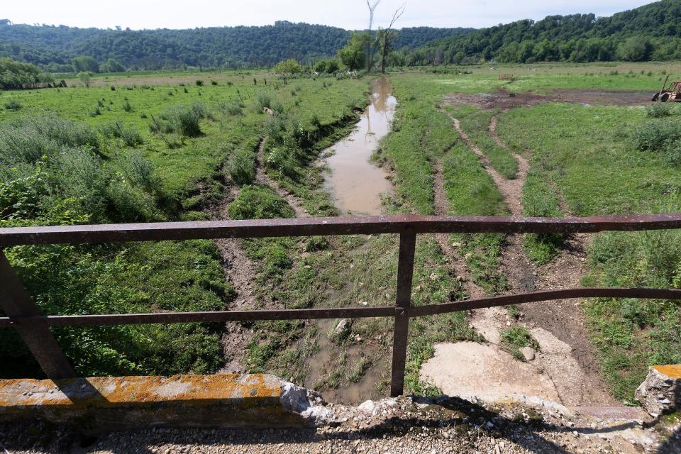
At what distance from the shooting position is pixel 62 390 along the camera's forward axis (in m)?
2.16

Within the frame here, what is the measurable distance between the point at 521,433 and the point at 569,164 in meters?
12.3

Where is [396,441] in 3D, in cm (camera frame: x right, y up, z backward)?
(37, -141, -209)

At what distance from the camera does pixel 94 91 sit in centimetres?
3825

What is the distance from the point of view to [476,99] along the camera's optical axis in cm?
2842

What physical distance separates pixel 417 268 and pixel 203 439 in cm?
565

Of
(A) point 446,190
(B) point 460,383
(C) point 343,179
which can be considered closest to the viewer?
(B) point 460,383

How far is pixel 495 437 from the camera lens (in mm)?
2100

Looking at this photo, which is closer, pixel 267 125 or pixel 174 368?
pixel 174 368

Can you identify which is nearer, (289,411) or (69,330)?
(289,411)

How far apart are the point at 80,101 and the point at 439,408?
38302 millimetres

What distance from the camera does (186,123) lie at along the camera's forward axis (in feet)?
52.5

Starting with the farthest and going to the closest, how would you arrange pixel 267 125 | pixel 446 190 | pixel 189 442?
pixel 267 125
pixel 446 190
pixel 189 442

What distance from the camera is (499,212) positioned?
9219 mm

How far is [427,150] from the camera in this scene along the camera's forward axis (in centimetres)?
1495

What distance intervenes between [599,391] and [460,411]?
10.2 ft

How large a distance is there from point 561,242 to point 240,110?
2020cm

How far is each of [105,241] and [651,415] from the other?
12.1ft

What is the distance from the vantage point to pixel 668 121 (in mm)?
12516

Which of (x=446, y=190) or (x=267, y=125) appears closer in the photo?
(x=446, y=190)

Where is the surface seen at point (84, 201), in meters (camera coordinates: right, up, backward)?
(-5.88, 0.58, -7.30)

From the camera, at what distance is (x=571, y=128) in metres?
15.8

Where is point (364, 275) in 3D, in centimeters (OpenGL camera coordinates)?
(54, -110, -720)
